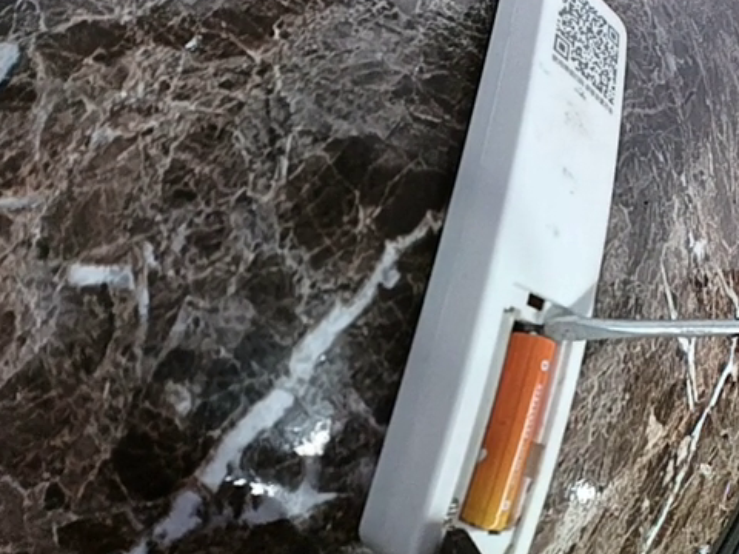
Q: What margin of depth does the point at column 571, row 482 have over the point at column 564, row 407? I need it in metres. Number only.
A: 0.035
